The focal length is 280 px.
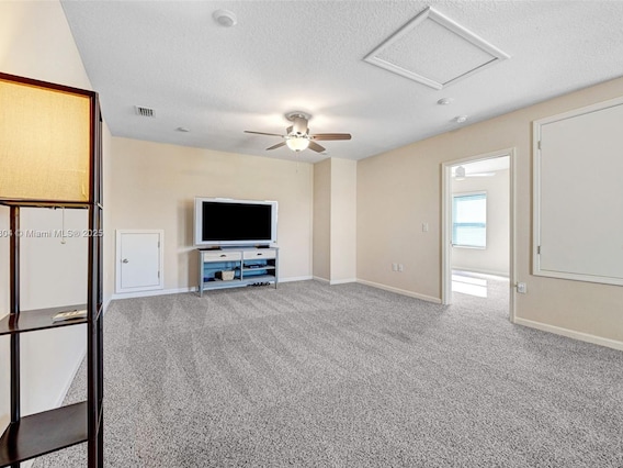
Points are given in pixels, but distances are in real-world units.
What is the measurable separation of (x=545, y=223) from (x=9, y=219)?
4297 mm

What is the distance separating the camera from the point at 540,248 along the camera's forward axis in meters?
3.16

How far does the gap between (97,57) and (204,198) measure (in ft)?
8.65

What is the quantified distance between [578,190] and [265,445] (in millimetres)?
3614

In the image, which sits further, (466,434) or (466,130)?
(466,130)

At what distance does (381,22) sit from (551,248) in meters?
2.91

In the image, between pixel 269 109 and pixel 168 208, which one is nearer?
pixel 269 109

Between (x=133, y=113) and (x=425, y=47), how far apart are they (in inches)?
131

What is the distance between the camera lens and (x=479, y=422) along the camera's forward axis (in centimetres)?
162

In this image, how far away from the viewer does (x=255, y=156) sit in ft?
18.0

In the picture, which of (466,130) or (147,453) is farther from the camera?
(466,130)

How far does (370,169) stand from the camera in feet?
18.3

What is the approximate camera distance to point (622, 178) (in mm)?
2600

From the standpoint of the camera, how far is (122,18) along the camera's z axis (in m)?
1.93

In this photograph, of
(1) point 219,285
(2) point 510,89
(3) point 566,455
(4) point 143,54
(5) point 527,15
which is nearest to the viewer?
(3) point 566,455

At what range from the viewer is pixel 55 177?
1.03 metres

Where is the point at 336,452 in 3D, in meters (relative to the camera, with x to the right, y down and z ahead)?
(0.12, 1.09, 1.42)

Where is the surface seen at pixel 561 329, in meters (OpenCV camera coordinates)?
(2.66, 1.01, 3.00)

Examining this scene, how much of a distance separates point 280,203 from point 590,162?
14.9ft

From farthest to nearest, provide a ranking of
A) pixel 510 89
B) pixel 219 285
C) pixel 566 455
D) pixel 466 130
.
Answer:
pixel 219 285
pixel 466 130
pixel 510 89
pixel 566 455

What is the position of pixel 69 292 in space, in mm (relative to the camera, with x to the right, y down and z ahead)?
(-1709, 415, 2017)

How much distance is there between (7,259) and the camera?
1.17 meters

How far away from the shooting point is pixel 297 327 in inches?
124
